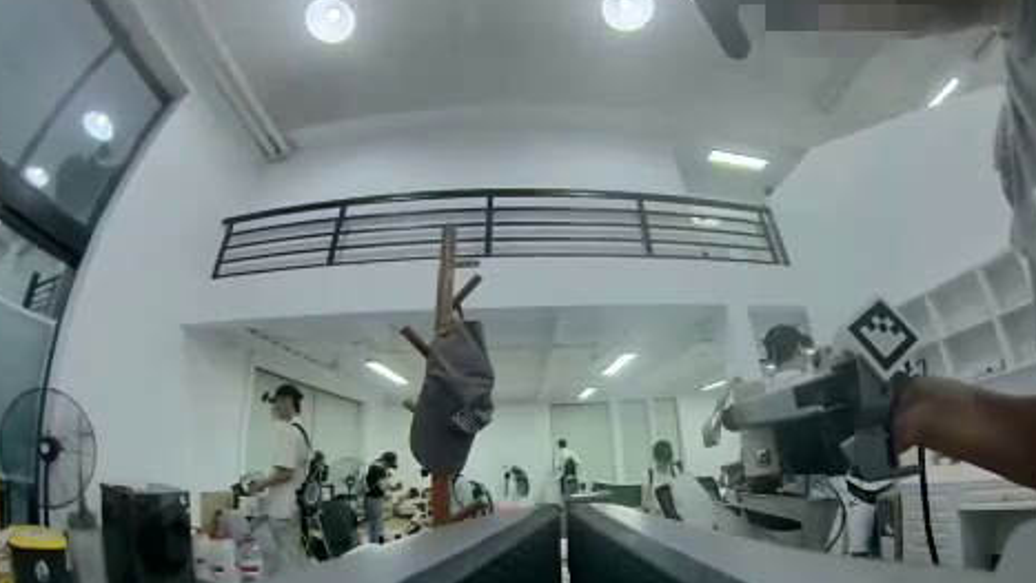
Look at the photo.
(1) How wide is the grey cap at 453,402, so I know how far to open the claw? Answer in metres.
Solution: 0.114 metres
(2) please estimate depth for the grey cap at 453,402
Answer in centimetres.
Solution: 49.8 centimetres
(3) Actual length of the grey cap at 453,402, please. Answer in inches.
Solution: 10.1 inches
